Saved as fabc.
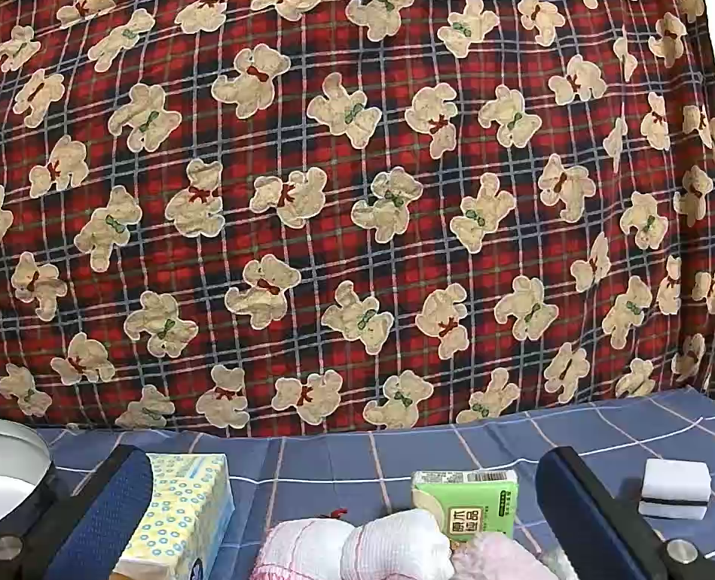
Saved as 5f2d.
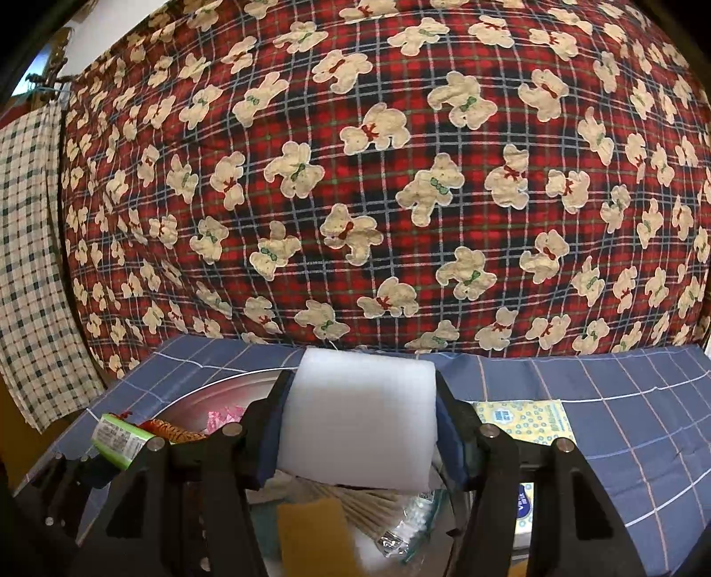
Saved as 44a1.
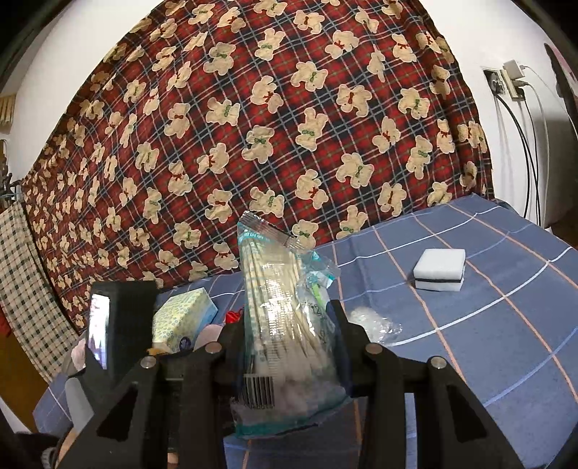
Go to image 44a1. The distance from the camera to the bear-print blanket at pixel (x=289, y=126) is 38 centimeters.
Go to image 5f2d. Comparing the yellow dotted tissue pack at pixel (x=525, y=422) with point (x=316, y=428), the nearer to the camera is point (x=316, y=428).
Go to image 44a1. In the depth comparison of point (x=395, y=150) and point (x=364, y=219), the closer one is point (x=395, y=150).
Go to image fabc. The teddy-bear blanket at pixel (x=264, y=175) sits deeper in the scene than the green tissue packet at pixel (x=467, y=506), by 17 centimeters.
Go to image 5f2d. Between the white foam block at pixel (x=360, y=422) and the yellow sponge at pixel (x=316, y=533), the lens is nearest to the white foam block.
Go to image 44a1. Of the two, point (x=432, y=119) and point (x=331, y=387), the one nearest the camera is point (x=331, y=387).
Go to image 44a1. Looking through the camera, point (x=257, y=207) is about 45 centimeters away.
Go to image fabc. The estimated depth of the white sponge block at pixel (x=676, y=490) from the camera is 26 centimeters.
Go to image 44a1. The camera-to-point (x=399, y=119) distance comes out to 34 centimeters.
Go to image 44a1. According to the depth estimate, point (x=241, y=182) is 42 centimeters from the camera.
